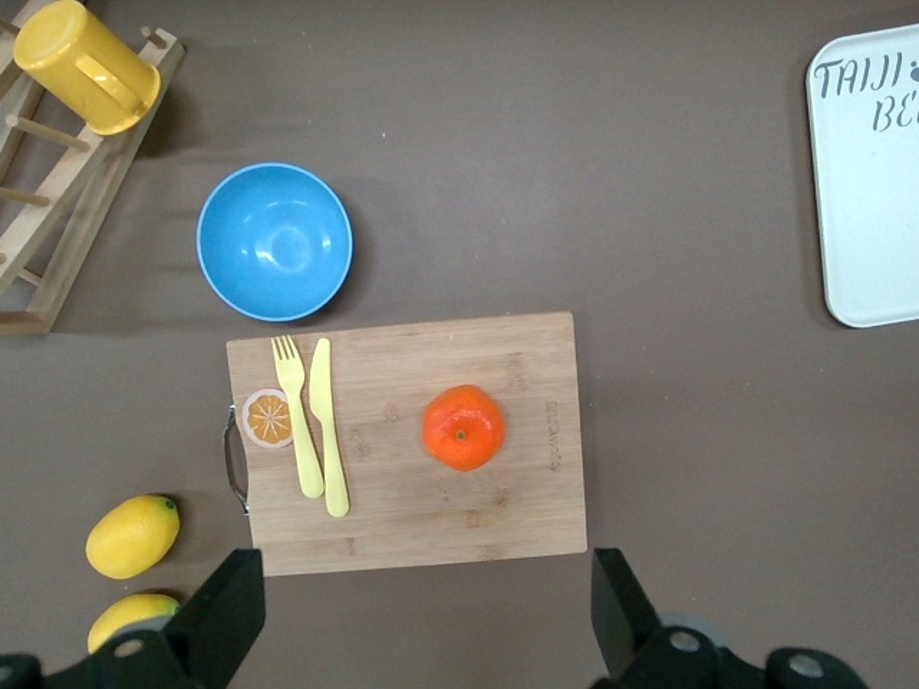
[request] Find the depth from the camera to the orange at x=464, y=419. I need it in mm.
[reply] From where the picture was taken, the orange at x=464, y=419 is about 476 millimeters away.
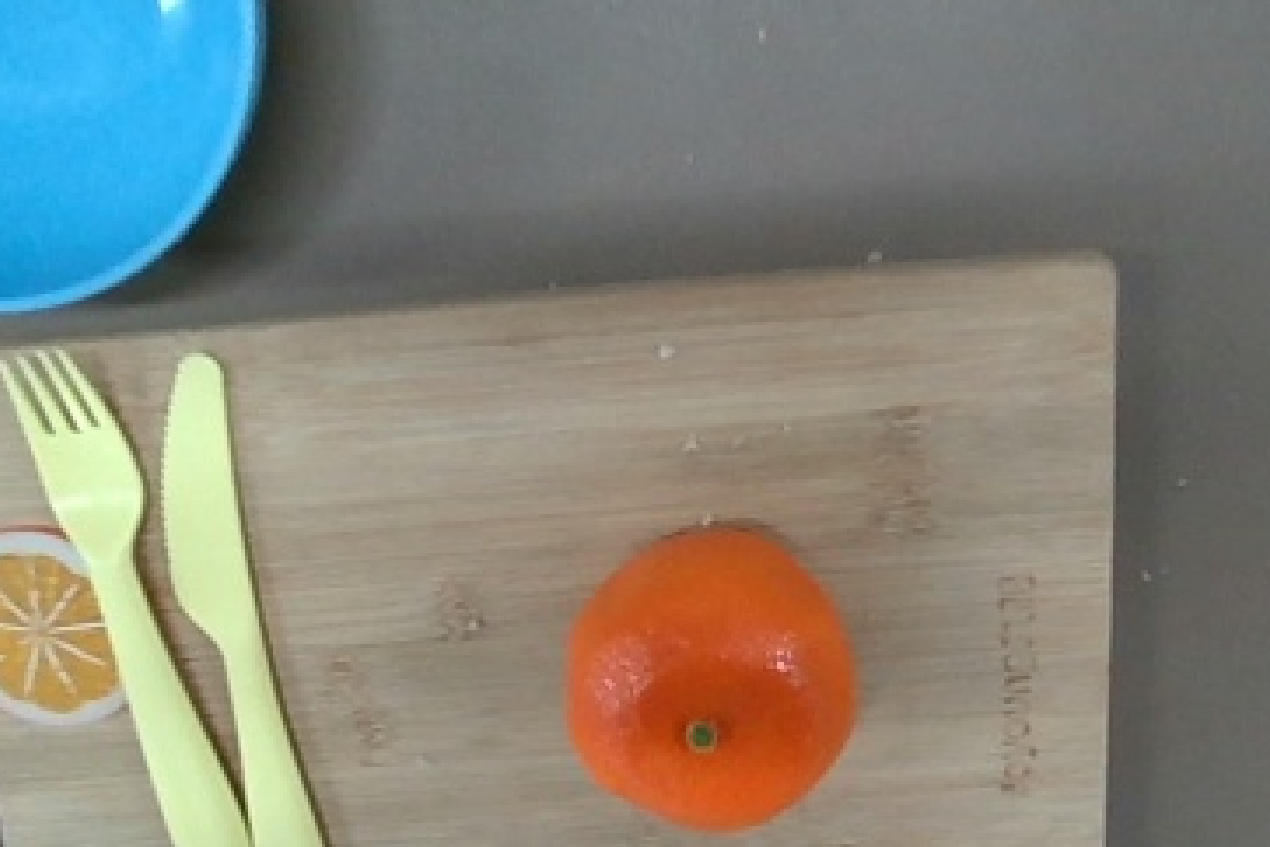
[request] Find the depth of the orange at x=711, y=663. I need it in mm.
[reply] From where the picture was taken, the orange at x=711, y=663 is about 321 millimeters away.
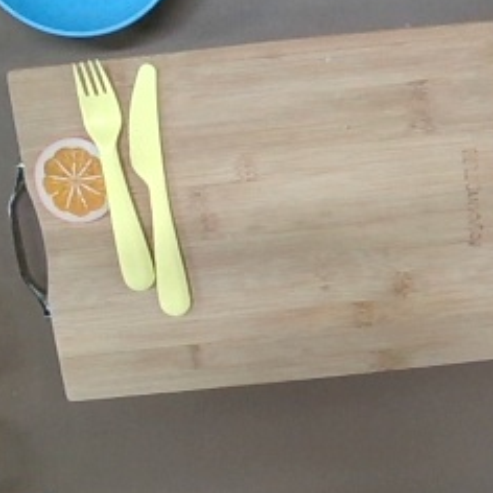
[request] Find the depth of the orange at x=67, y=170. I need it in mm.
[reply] From where the picture was taken, the orange at x=67, y=170 is about 543 millimeters away.
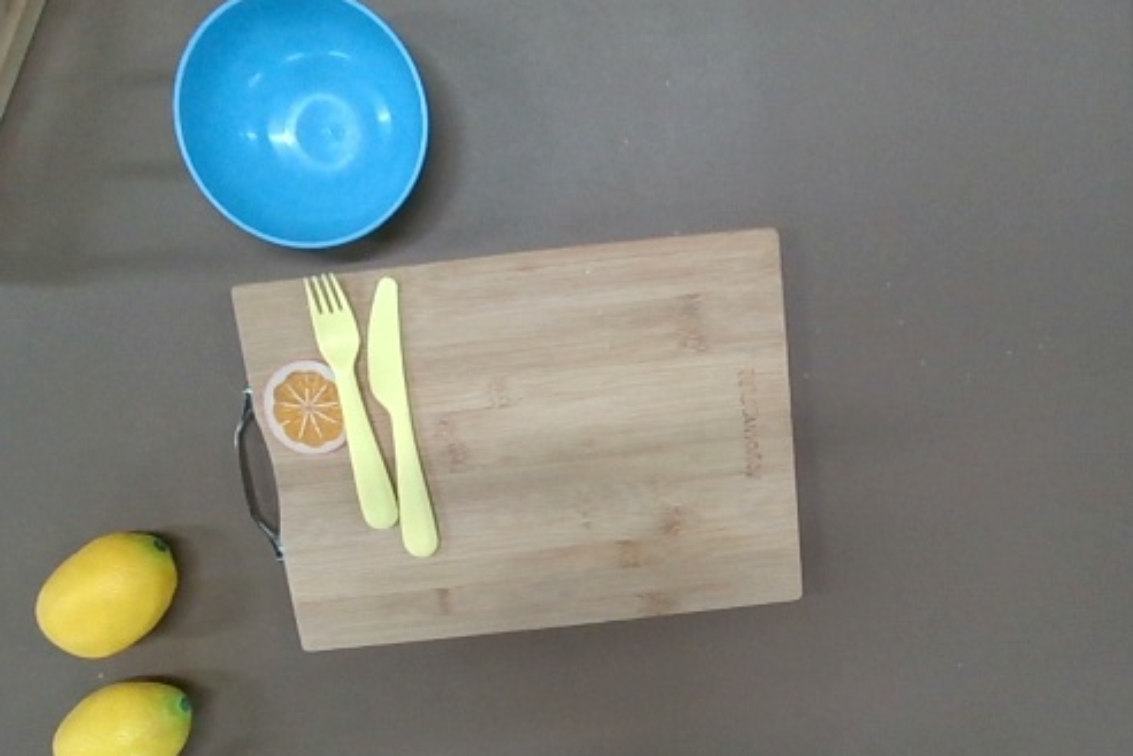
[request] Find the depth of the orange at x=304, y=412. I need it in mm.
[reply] From where the picture was taken, the orange at x=304, y=412 is about 540 millimeters away.
